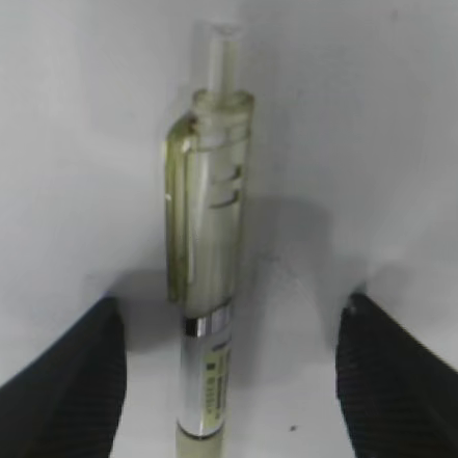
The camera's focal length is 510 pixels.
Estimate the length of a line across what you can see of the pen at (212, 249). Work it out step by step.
Physical size ≈ 1.5 cm
Edges: (167, 245), (238, 252)
Size in pixels = √((238 − 167)² + (252 − 245)²) = 71 px
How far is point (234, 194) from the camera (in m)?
0.093
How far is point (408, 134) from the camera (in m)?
0.097
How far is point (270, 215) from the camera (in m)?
0.106
